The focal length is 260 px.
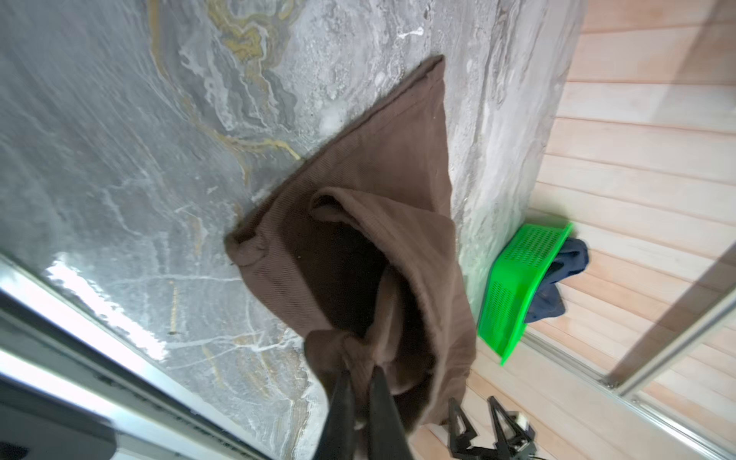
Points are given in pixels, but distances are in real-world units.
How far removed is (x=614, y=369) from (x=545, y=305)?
13.01 inches

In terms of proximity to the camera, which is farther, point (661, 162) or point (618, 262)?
point (618, 262)

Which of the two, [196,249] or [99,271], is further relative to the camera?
[196,249]

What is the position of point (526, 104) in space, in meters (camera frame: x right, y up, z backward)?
(0.251, 0.188, -0.390)

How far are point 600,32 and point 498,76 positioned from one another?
331 mm

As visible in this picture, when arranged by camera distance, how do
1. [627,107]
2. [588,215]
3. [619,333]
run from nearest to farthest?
[627,107] → [588,215] → [619,333]

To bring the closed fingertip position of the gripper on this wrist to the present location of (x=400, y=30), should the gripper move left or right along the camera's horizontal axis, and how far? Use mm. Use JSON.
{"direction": "right", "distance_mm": 29}

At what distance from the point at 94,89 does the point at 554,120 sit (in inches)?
28.01

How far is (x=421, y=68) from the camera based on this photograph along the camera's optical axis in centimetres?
20.3

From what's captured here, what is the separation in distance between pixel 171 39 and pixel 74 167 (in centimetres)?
5.9

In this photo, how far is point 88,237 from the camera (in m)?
0.106

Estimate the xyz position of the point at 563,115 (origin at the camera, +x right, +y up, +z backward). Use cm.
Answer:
(42.5, 23.8, -53.9)

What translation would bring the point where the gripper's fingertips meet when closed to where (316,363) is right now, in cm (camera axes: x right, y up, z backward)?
(-1.7, 0.2, -1.2)

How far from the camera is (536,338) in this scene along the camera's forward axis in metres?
0.913

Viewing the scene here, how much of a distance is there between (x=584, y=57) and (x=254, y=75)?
0.624 m

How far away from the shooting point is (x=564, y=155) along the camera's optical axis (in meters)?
0.576

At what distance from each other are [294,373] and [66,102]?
0.721 feet

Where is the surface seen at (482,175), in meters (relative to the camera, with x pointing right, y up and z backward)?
(0.176, 0.083, -0.372)

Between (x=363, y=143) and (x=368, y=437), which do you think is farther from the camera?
(x=363, y=143)

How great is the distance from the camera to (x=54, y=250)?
0.101 m

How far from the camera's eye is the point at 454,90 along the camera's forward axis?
247mm

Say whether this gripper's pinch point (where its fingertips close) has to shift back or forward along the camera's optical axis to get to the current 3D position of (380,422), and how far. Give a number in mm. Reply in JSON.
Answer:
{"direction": "back", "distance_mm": 26}

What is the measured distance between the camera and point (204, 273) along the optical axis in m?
0.145

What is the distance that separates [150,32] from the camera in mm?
98

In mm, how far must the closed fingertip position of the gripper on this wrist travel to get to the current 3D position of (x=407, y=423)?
49

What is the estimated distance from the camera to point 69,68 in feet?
0.288

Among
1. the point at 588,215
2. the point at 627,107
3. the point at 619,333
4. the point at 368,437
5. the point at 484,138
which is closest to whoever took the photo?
the point at 368,437
